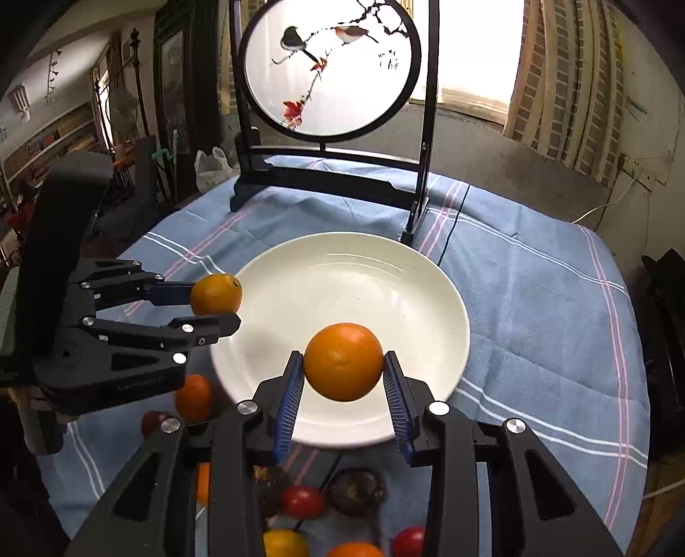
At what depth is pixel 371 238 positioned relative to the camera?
0.331 metres

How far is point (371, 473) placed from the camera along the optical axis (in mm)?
162

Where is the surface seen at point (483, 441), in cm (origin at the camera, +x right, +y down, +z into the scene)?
(4.1, 4.4, 6.1)

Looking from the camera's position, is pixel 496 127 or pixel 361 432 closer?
pixel 361 432

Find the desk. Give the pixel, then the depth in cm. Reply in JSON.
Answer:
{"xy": [535, 300], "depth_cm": 29.5}

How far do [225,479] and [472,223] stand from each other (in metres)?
0.486

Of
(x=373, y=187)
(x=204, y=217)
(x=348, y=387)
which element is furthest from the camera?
(x=204, y=217)

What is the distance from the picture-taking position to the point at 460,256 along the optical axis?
36.0 cm

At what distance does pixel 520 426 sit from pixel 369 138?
3.895 ft

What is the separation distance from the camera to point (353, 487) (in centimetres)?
15.3

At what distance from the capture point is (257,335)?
10.34 inches

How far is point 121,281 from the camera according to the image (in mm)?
130

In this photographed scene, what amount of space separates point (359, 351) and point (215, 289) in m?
0.111

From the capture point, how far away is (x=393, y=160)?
356 millimetres

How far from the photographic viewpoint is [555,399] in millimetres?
198

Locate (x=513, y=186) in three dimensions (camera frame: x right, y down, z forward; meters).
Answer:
(0.666, -0.415, 0.819)

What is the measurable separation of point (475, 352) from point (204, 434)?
0.259 metres

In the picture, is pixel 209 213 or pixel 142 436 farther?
pixel 209 213
